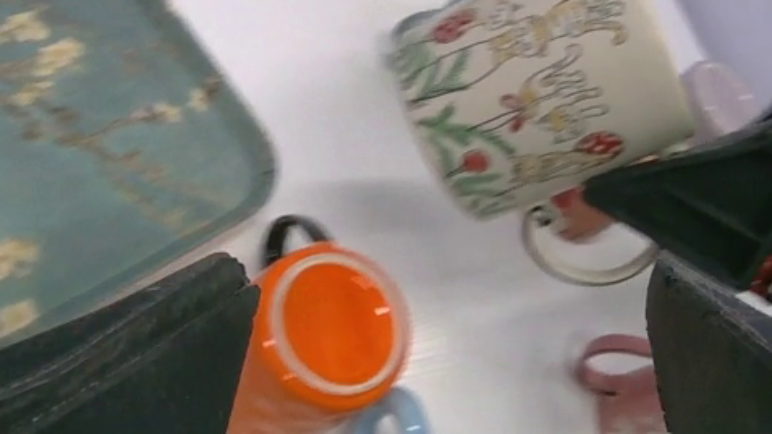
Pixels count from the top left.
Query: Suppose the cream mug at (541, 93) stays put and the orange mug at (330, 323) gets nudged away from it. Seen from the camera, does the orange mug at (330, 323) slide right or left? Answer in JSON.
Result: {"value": "left"}
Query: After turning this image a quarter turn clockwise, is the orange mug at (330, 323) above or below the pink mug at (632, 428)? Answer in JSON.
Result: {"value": "above"}
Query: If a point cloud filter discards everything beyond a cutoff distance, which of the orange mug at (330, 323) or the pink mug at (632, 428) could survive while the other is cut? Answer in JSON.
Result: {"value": "the orange mug"}
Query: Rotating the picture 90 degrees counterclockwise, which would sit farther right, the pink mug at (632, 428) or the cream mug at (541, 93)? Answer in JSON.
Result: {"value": "the pink mug"}
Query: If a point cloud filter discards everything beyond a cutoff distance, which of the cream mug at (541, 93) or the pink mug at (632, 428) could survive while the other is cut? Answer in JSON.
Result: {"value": "the cream mug"}
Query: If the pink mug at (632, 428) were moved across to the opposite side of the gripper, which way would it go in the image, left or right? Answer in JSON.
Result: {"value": "left"}
